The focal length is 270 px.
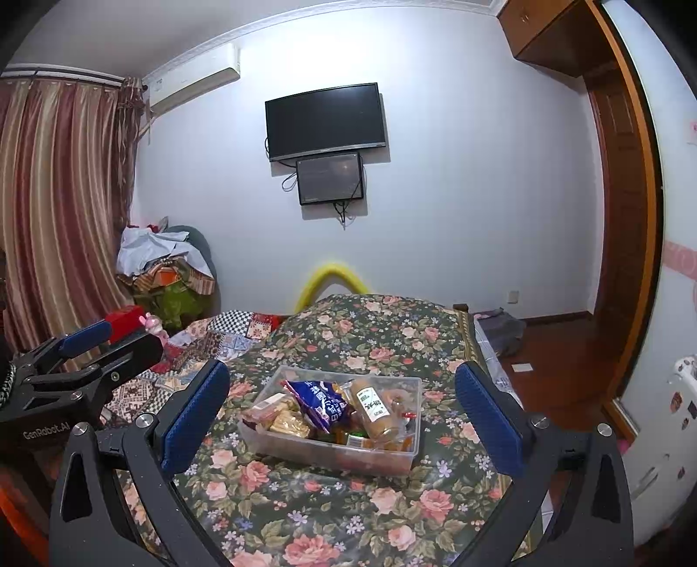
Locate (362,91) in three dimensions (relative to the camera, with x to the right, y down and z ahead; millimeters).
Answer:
(130, -1181, 1294)

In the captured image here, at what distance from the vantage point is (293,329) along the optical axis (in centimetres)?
83.3

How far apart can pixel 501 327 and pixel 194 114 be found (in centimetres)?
258.9

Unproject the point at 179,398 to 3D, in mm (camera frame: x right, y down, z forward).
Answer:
(-61, 41, 82)

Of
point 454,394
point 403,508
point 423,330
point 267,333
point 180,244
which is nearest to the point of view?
point 403,508

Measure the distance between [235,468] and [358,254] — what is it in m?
1.482

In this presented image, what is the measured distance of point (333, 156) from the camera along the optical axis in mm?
1447

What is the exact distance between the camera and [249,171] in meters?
1.610

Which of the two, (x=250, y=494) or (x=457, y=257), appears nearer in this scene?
(x=250, y=494)

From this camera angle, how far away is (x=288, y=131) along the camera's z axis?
1.430 m

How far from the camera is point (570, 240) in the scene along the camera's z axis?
1423 mm

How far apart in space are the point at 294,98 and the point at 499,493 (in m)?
1.903

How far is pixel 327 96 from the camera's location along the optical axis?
52.29 inches

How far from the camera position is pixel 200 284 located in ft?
5.469

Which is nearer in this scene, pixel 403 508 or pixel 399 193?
pixel 403 508

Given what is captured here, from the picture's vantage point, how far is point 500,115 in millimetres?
1249

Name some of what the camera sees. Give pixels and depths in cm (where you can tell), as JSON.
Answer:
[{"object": "white label", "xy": [375, 412], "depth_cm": 31.6}, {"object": "floral cloth", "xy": [327, 497], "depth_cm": 28.7}, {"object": "blue bag", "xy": [320, 399], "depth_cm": 33.4}, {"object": "clear plastic bin", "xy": [405, 458]}]

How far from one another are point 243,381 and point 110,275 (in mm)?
1646
